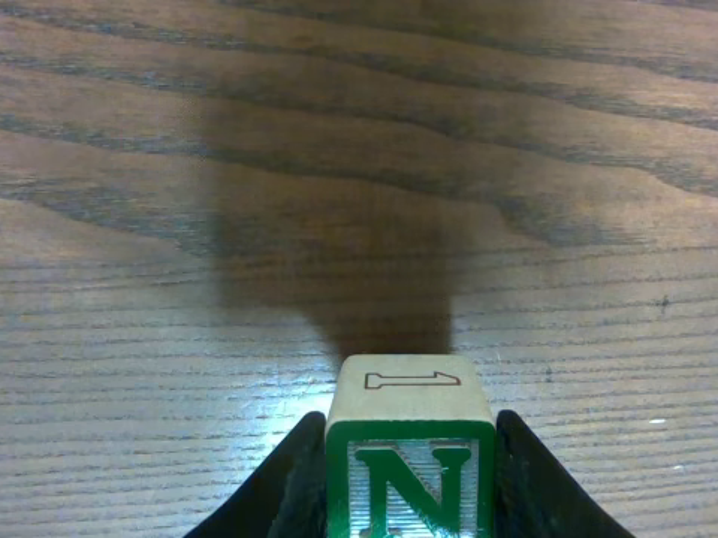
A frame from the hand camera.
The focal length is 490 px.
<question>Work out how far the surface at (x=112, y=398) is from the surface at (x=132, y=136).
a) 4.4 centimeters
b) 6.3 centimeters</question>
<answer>b</answer>
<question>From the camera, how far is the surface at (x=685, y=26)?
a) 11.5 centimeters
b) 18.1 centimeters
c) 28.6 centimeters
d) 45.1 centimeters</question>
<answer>a</answer>
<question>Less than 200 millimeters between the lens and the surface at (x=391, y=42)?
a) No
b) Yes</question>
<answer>b</answer>
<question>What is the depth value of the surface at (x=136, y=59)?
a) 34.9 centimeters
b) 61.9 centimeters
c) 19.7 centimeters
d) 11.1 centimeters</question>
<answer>d</answer>
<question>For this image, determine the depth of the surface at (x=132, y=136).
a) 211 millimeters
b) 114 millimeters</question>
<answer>b</answer>
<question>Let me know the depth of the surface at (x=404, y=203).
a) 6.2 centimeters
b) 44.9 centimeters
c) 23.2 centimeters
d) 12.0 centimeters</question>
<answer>d</answer>
